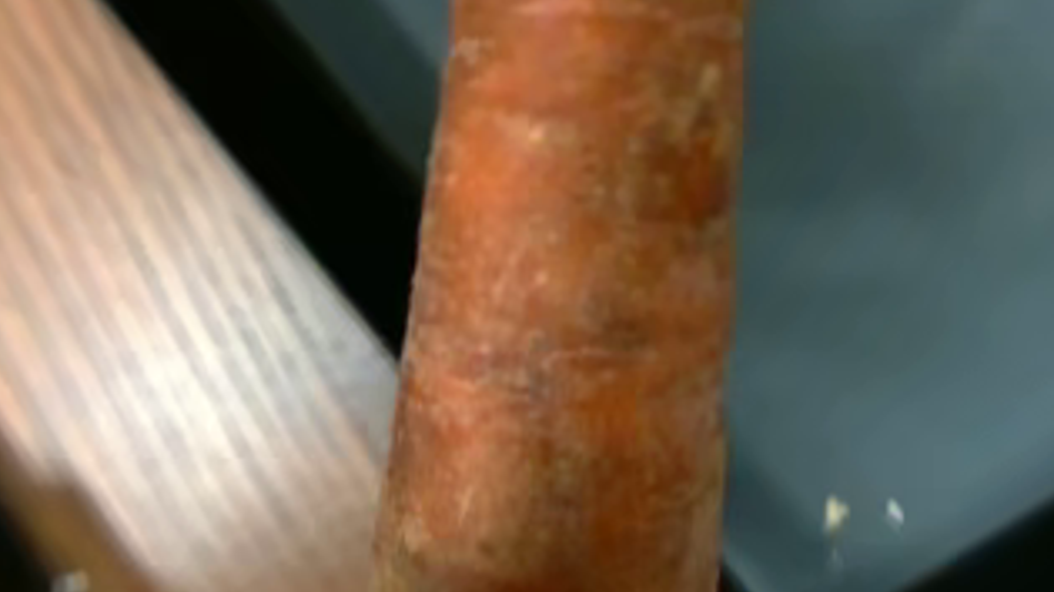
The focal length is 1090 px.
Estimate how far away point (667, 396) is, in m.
0.085
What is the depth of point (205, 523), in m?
0.233
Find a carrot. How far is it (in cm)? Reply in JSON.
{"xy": [547, 556], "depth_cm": 8.0}
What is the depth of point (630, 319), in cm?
8.4
